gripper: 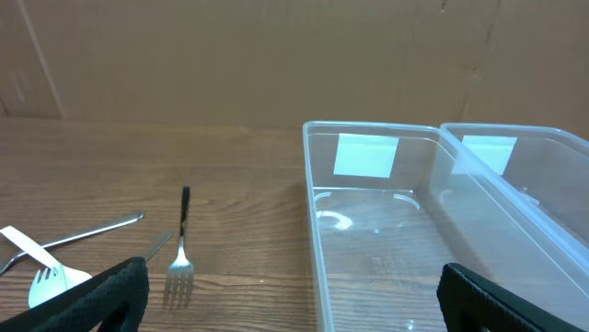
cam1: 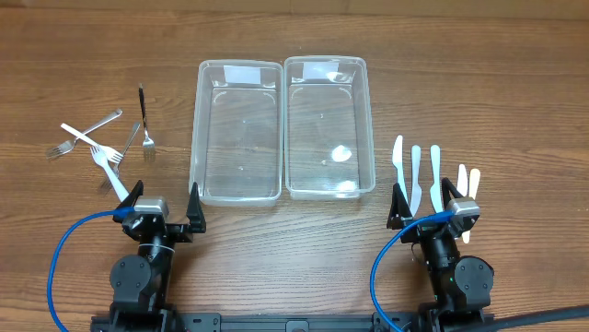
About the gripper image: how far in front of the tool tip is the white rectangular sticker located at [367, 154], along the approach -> 0.304 metres
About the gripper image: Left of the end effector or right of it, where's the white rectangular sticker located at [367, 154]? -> Right
